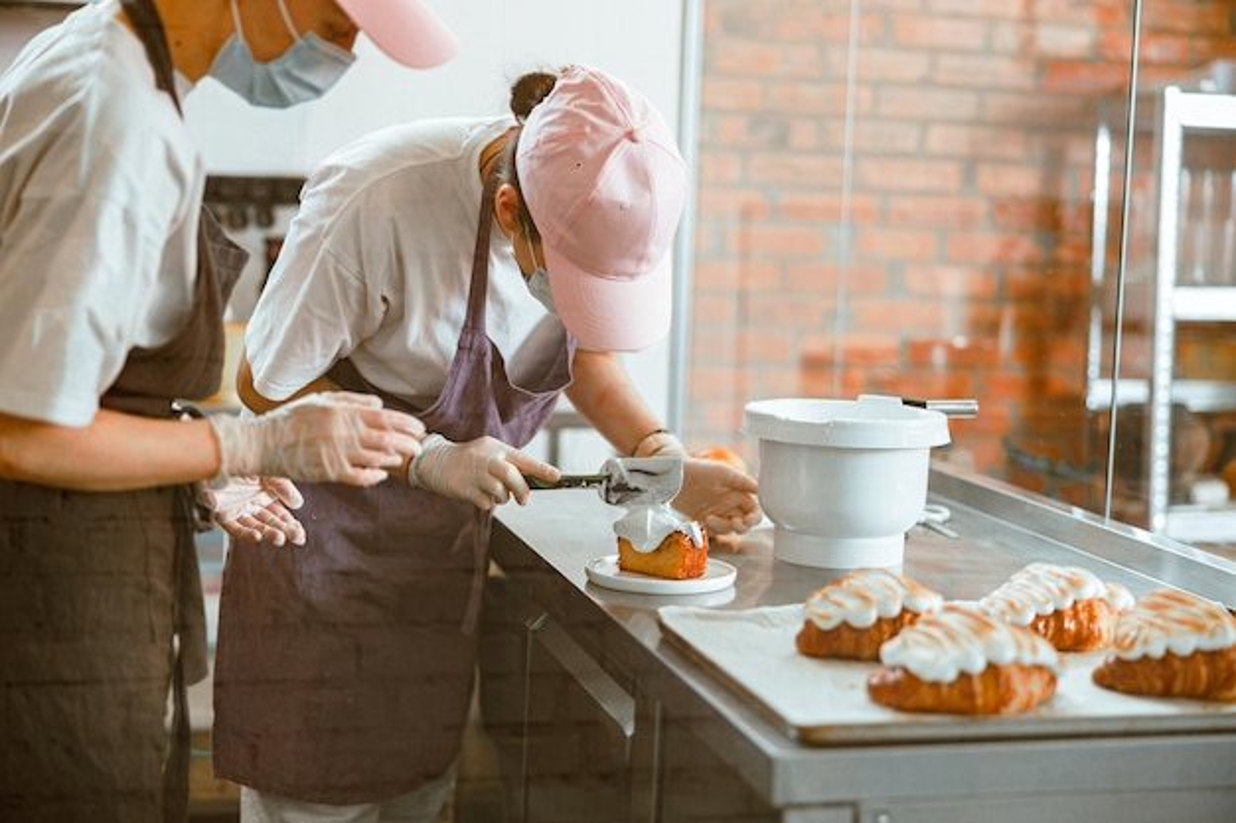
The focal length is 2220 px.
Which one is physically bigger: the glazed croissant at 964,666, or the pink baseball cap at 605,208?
The pink baseball cap

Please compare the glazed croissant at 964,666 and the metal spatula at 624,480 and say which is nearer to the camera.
The glazed croissant

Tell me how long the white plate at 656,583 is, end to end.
0.14 meters

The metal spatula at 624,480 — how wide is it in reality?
0.04 meters

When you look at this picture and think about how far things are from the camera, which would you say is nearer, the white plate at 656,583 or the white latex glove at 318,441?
The white latex glove

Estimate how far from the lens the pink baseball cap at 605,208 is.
2.01 meters

